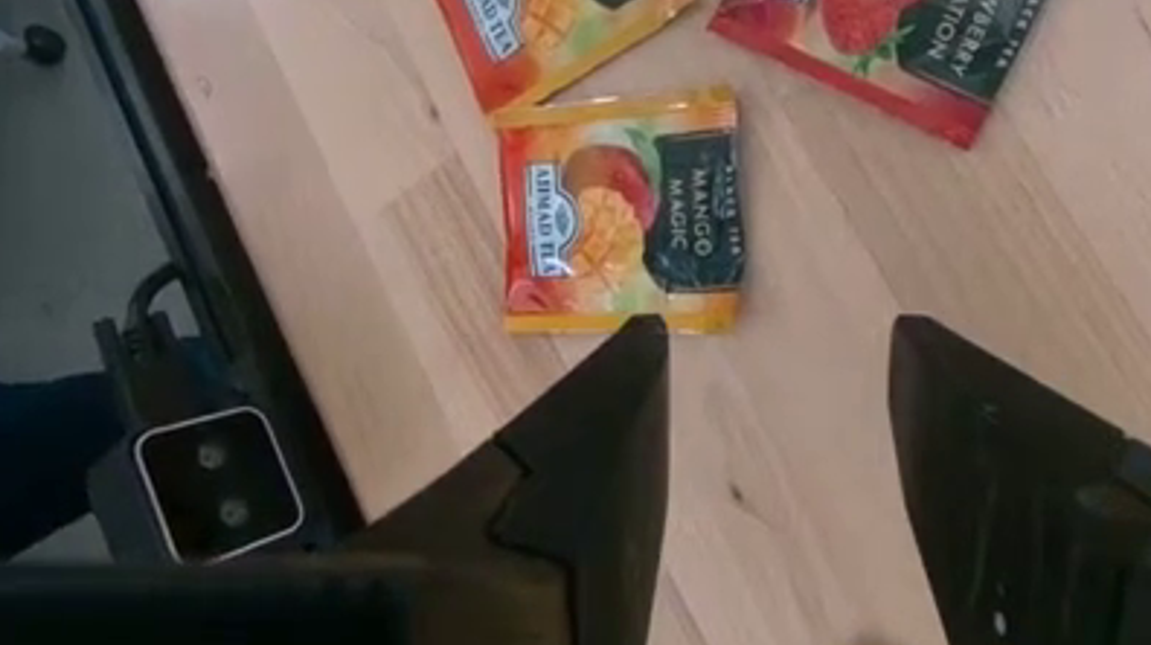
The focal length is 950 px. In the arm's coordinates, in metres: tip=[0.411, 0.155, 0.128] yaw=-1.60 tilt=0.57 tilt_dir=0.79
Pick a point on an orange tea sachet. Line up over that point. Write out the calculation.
Orange tea sachet: pixel (617, 167)
Spot straight below the gripper: (989, 288)
Error right in the picture ~ -0.098 m
Error up in the picture ~ 0.030 m
Picture right, in the arm's axes = (cos(yaw), sin(yaw)) = (cos(-1.60), sin(-1.60)) = (-0.029, -1.000)
Picture up, in the arm's axes = (-sin(yaw), cos(yaw)) = (1.000, -0.029)
Move = error right * picture right + error up * picture up = -0.098 * (-0.029, -1.000) + 0.030 * (1.000, -0.029) = (0.033, 0.097) m
Target = tip + move = (0.411, 0.155) + (0.033, 0.097) = (0.444, 0.252) m
Distance to move = sqrt(0.033**2 + 0.097**2) = 0.102 m
Lined up before moving (within 0.02 m)? 0.102 >= 0.02, so no
